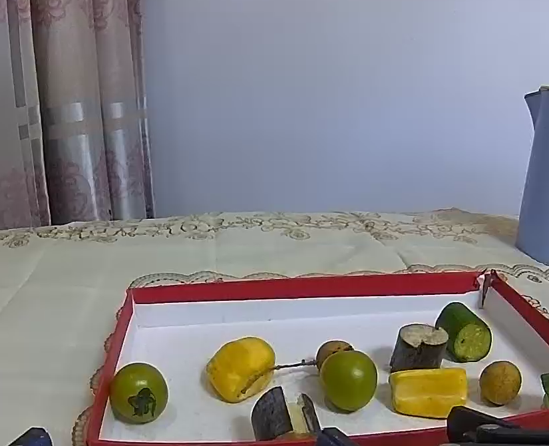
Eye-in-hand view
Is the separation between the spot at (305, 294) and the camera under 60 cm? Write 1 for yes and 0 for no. 1
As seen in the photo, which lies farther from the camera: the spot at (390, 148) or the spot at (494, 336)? Given the spot at (390, 148) and the spot at (494, 336), the farther one from the lens is the spot at (390, 148).
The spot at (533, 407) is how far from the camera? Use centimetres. Looking through the camera, the spot at (533, 407) is about 28.9 cm away.
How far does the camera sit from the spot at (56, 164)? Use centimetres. The spot at (56, 164) has a depth from the camera of 94.0 cm.
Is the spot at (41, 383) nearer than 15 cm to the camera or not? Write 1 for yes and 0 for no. 0
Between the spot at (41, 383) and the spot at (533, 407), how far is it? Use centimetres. Straight-line distance, the spot at (533, 407) to the spot at (41, 383): 33.9 cm.
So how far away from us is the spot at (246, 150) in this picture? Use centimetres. The photo places the spot at (246, 150) at a depth of 134.9 cm.
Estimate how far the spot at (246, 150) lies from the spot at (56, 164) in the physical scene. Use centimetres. In the real scene, the spot at (56, 164) and the spot at (246, 150) are separated by 54.8 cm, point to point.
